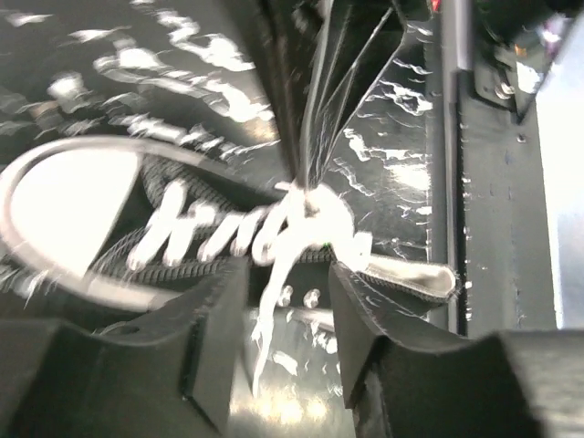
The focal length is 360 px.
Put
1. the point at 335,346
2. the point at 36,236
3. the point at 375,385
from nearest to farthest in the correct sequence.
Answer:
the point at 375,385 → the point at 36,236 → the point at 335,346

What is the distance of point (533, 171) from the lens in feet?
1.248

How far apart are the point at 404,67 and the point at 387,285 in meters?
0.227

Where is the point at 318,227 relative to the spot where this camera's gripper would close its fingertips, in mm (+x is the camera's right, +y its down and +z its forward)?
(14, -17, 33)

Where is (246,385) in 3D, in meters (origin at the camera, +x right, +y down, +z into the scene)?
(-0.030, 0.105, 0.227)

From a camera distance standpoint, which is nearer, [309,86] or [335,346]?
[309,86]

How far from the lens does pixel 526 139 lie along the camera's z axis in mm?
386

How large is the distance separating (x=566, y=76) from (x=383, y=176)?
339mm

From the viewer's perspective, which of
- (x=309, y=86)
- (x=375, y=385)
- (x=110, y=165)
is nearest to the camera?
(x=375, y=385)

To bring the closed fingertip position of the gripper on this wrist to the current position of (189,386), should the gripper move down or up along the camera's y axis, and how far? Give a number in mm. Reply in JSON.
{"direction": "down", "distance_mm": 17}

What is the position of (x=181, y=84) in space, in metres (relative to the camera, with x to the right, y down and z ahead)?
(-0.078, -0.096, 0.246)

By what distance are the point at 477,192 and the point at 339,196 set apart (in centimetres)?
15.5

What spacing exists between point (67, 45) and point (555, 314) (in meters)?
0.471

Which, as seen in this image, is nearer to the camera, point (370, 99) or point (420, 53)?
point (370, 99)

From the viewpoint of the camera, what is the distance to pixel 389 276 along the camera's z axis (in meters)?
0.216

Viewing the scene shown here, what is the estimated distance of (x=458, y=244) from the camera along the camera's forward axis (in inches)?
12.80

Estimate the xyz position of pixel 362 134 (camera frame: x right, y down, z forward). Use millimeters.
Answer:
(59, -74, 302)

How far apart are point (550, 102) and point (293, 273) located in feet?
1.367

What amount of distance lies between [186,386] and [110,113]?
0.666ft

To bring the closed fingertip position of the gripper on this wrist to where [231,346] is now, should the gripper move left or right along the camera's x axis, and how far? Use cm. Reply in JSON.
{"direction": "left", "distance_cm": 2.1}

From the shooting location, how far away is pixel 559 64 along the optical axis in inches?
17.59

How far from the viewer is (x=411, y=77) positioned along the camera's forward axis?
13.35 inches

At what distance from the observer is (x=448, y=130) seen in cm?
34.7

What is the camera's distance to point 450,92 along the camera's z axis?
35.8 centimetres

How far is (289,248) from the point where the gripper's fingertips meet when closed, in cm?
3.3

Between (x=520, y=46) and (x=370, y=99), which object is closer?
(x=370, y=99)

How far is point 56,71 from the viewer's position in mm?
215
